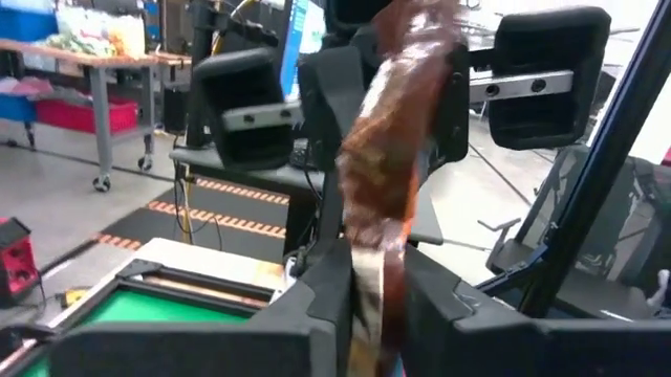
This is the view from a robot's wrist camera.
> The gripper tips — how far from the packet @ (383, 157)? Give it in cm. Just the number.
4.1
